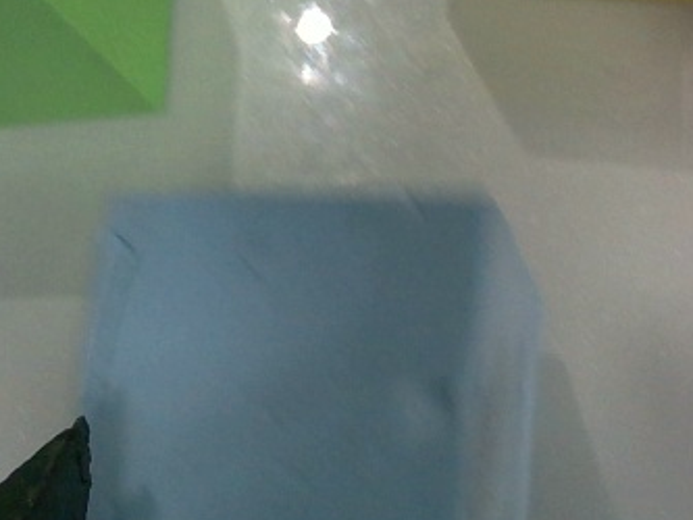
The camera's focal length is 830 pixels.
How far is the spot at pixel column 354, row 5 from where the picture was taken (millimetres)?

199mm

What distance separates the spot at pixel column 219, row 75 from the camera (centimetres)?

20cm

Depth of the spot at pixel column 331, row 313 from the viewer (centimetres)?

11cm

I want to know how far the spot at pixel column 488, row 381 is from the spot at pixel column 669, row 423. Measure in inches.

3in

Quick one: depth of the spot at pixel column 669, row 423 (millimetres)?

164mm

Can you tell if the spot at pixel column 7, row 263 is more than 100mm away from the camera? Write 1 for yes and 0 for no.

1

